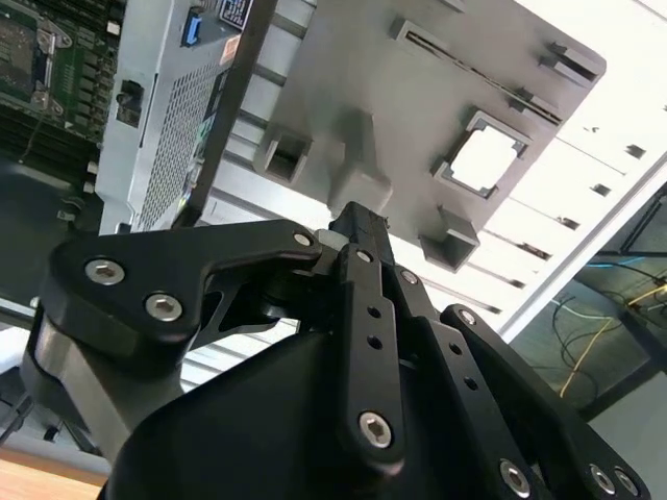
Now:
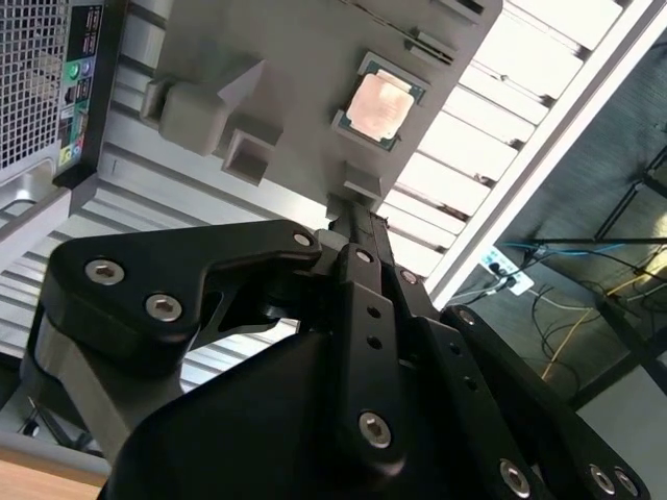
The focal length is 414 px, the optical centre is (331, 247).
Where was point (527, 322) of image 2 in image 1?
[548, 330]
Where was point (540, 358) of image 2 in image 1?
[558, 366]
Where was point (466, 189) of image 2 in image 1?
[547, 229]
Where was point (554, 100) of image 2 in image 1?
[643, 151]
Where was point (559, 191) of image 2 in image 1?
hidden
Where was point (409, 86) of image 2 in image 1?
[512, 141]
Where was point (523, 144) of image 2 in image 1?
[608, 190]
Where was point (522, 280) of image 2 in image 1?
hidden
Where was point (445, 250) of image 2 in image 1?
[522, 285]
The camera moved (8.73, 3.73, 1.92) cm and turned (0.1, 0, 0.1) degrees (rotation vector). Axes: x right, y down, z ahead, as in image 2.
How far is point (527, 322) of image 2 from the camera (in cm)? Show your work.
Same point in image 1: (548, 330)
Lens distortion: small
Without the rotation = (548, 330) rotated by (-0.1, 0, -0.1) degrees = (548, 330)
Shift in x = 548 − 527 = 21 px
Pixels from centre = 548 − 331 = 217 px
Depth = (focal length × move right − pixels from centre × move ahead) / shift = (414 × 8.73 − 217 × 1.92) / 21 = (3614.22 − 416.64) / 21 = 3197.58 / 21 = 152.3 cm
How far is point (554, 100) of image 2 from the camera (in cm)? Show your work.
Same point in image 1: (643, 151)
Lens distortion: small
Without the rotation = (643, 151) rotated by (-0.1, 0, -0.1) degrees = (643, 151)
Shift in x = 643 − 554 = 89 px
Pixels from centre = 643 − 331 = 312 px
Depth = (focal length × move right − pixels from centre × move ahead) / shift = (414 × 8.73 − 312 × 1.92) / 89 = (3614.22 − 599.04) / 89 = 3015.18 / 89 = 33.9 cm
